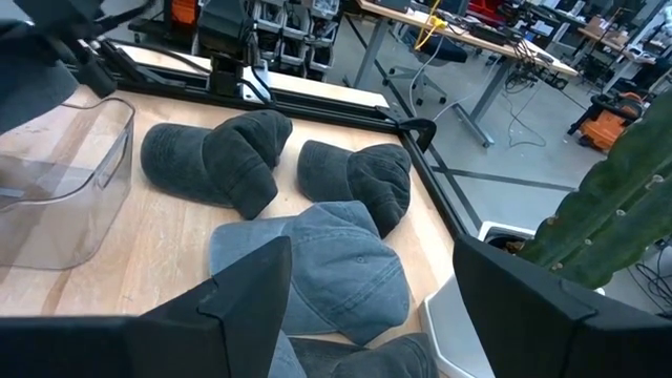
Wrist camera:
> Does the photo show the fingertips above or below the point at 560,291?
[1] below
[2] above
2
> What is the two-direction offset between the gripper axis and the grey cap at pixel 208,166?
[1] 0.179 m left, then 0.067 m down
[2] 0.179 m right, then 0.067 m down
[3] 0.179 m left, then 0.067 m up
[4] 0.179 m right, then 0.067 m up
1
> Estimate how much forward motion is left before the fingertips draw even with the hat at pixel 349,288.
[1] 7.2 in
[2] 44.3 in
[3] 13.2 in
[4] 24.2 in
1
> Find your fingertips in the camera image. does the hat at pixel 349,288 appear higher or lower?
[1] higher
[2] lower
2
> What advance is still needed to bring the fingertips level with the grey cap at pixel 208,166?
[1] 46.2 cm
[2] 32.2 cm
2
